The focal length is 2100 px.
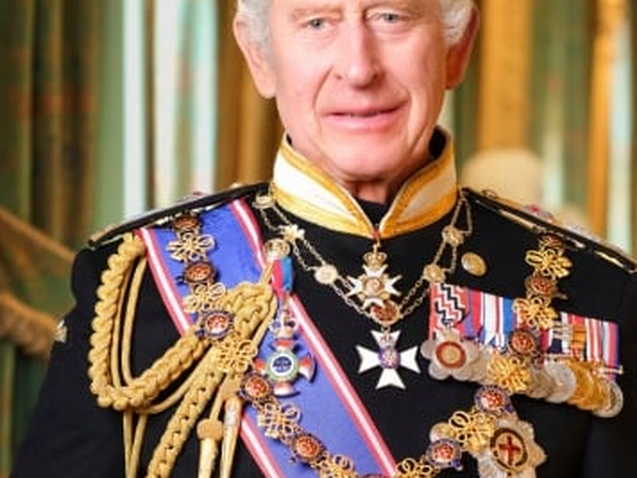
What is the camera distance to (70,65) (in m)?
4.66

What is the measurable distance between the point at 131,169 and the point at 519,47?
3998 mm

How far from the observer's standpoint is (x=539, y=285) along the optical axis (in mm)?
2626

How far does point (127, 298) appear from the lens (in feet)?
8.41

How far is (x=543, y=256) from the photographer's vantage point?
2.67 m

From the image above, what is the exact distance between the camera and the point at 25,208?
4.52m

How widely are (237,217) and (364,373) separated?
29 centimetres

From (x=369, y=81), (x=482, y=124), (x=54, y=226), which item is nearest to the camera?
(x=369, y=81)

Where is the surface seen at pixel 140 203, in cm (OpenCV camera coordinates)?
(-43, -9, 503)

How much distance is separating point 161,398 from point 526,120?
657 centimetres

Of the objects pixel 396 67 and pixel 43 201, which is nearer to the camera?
pixel 396 67

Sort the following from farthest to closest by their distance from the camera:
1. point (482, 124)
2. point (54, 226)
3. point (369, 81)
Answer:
point (482, 124), point (54, 226), point (369, 81)

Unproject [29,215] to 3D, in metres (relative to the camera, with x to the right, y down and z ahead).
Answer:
(-0.63, -0.05, 4.55)

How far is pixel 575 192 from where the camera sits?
1062 cm

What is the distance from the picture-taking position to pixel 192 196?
2757 millimetres

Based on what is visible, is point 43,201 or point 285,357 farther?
point 43,201

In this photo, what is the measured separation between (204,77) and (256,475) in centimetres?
277

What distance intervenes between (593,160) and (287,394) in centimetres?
943

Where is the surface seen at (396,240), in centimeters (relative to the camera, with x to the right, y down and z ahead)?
(10, 0, 262)

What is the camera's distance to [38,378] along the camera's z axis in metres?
4.55

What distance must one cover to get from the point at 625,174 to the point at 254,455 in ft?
36.0

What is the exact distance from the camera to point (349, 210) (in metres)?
2.60
